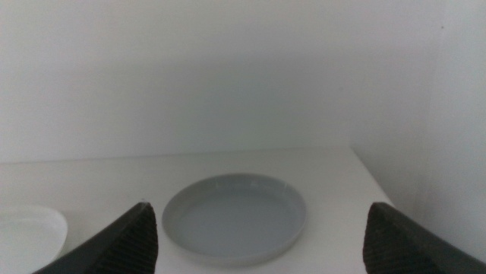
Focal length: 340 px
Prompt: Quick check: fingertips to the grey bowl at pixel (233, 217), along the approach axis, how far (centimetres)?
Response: Close to 30.2 cm.

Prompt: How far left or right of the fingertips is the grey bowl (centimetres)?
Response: Roughly 2.1 cm to the left.

